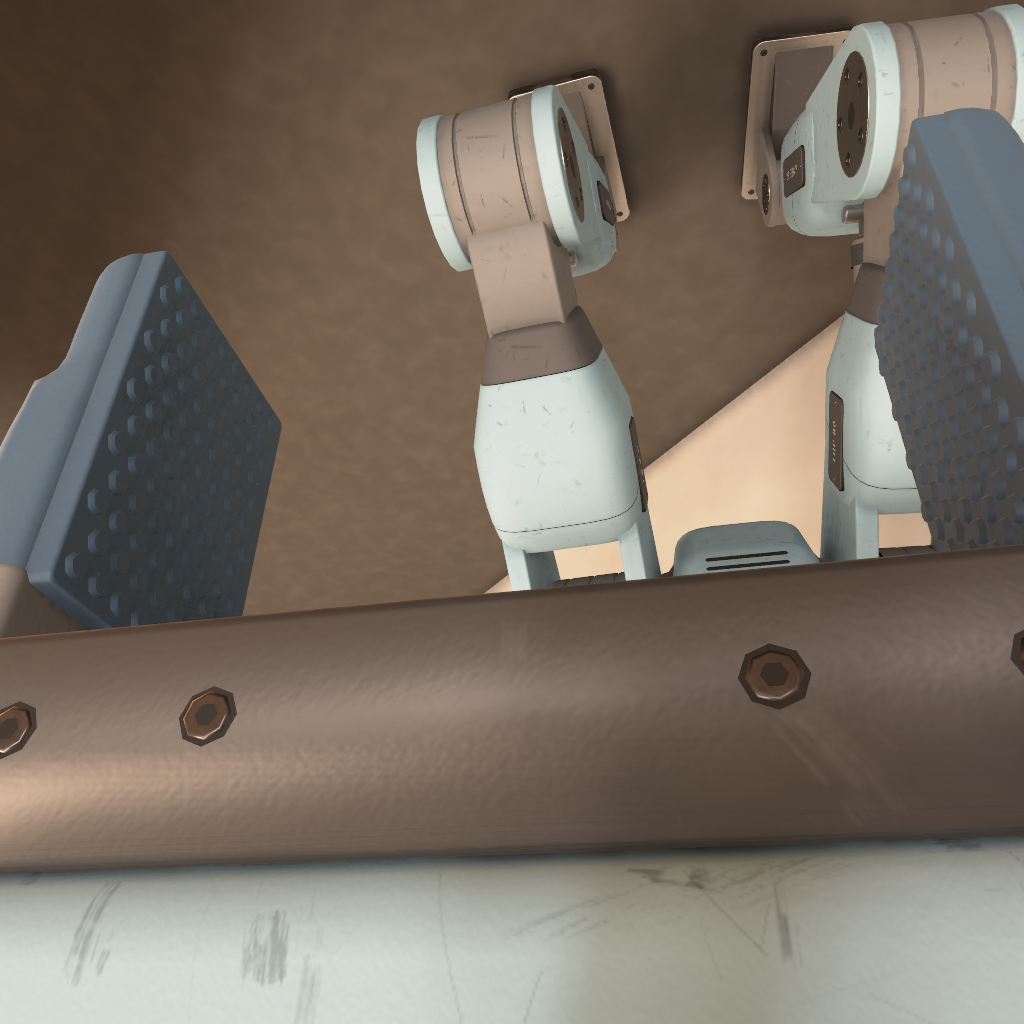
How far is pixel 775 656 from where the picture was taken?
63 mm

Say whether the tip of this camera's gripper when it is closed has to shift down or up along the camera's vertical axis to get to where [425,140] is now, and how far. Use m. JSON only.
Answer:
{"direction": "up", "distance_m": 0.271}

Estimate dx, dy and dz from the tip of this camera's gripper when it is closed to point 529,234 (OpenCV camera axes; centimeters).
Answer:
(1.1, -19.8, 60.6)

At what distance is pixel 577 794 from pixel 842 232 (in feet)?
3.183

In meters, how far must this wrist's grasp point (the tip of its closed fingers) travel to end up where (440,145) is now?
0.654

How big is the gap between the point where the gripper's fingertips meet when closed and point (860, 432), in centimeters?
66.5

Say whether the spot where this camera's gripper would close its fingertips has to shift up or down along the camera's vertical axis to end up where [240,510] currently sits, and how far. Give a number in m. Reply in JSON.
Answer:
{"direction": "down", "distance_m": 0.030}

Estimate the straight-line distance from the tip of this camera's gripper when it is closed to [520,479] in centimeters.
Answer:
63.8

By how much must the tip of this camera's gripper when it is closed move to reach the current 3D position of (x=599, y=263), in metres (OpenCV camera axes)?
(0.090, -0.235, 0.825)

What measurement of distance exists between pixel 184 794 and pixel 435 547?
203.4cm

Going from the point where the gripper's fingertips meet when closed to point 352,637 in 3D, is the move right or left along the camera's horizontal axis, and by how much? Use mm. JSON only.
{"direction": "left", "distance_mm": 17}

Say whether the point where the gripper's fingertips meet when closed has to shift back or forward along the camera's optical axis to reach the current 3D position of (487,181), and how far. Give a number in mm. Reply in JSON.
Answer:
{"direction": "forward", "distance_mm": 585}

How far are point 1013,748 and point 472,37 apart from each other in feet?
3.986

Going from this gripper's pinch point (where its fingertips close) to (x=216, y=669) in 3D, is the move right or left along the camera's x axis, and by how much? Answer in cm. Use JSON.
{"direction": "left", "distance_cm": 2.8}

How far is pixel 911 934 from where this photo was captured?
0.051 meters

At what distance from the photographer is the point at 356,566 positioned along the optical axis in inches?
85.49

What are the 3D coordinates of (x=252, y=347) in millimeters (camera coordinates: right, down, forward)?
(-454, -288, 1559)

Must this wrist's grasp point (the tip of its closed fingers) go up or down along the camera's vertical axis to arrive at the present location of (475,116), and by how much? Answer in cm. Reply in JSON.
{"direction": "up", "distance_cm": 29.2}

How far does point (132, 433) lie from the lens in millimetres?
108

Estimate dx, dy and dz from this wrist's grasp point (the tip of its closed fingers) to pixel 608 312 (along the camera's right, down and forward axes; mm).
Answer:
(156, -301, 1352)
